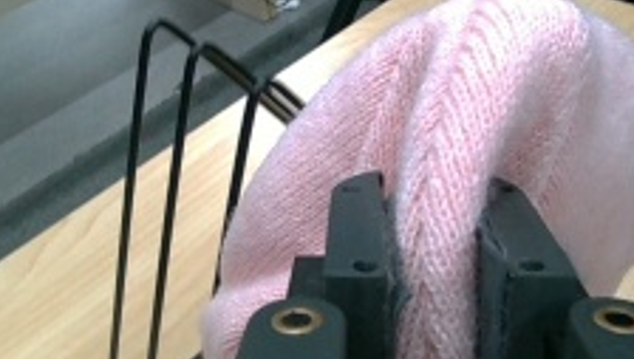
Camera distance of point (12, 247)?
A. 1.22 m
B. 0.65 m
Answer: A. 1.22 m
What's the distance from my viewpoint to point (9, 35)?
A. 1.82 m
B. 4.82 m
C. 1.12 m
D. 2.96 m
Answer: A. 1.82 m
Measure how far point (41, 156) and point (94, 187) are from each other.
A. 0.42 m
B. 0.19 m
Answer: B. 0.19 m
the camera and point (159, 210) less than 0.8 m apart?
A. Yes
B. No
Answer: A. Yes
between point (199, 4) and point (275, 334) which is further from camera
A. point (275, 334)
B. point (199, 4)
Answer: B. point (199, 4)
Checking: how far is point (12, 247) from point (159, 210)?
A. 0.60 m
B. 1.53 m
C. 0.96 m
D. 2.44 m
Answer: C. 0.96 m
